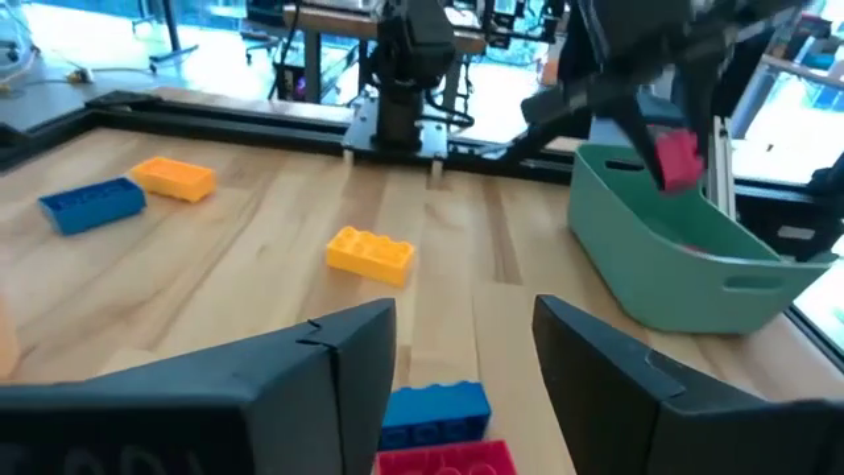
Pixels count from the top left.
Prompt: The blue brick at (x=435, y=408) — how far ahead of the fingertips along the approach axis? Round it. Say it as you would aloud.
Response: Eight centimetres

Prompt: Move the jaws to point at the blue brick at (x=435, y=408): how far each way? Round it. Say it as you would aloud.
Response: One centimetre to the left / ten centimetres down

